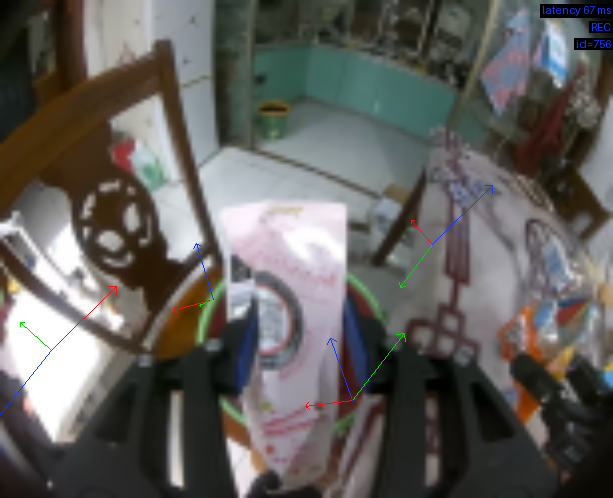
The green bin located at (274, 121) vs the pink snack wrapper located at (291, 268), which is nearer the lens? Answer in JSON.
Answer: {"result": "pink snack wrapper"}
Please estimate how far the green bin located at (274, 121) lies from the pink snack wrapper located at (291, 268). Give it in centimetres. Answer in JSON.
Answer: {"result_cm": 183}
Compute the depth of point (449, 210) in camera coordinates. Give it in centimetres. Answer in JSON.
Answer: {"result_cm": 34}
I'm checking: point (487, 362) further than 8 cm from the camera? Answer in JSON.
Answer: {"result": true}
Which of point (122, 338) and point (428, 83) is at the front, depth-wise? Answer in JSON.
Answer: {"result": "point (122, 338)"}
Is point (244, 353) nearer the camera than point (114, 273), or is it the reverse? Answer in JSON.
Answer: {"result": "point (244, 353)"}
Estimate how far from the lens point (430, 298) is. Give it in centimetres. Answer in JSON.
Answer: {"result_cm": 24}
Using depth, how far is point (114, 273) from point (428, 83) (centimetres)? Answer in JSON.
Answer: {"result_cm": 274}
